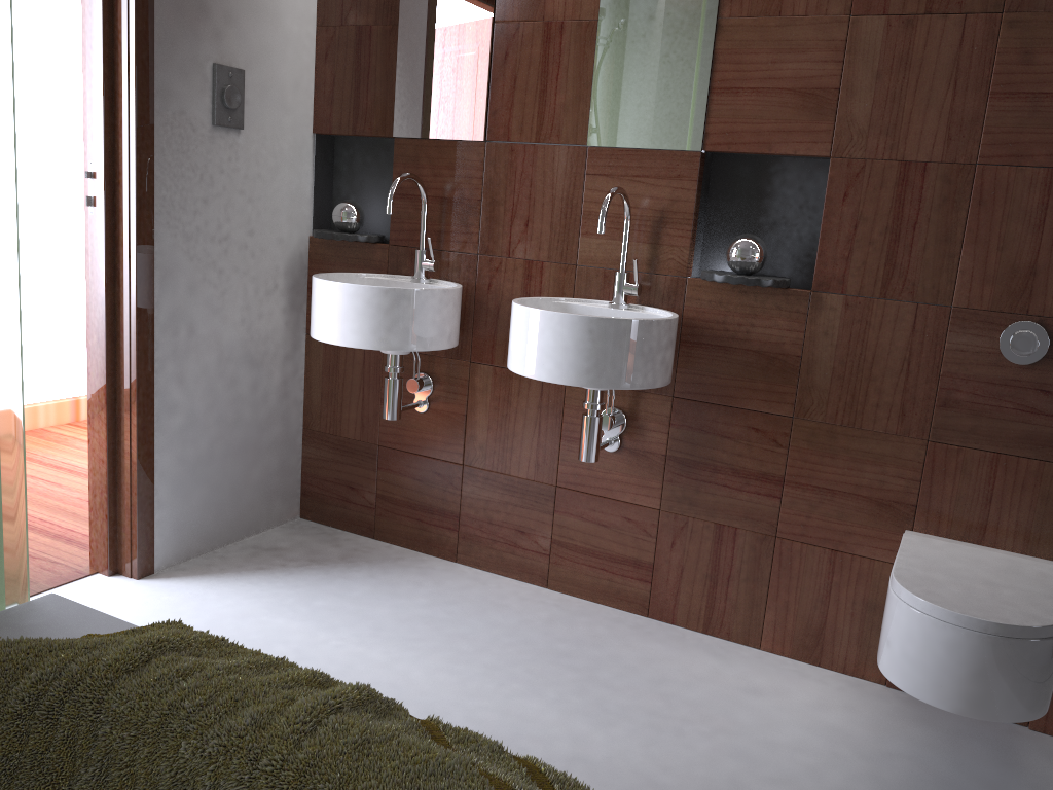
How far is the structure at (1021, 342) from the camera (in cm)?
201.5
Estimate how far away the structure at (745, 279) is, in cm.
230.2
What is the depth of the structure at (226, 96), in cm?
253.2
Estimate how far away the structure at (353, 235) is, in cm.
285.4
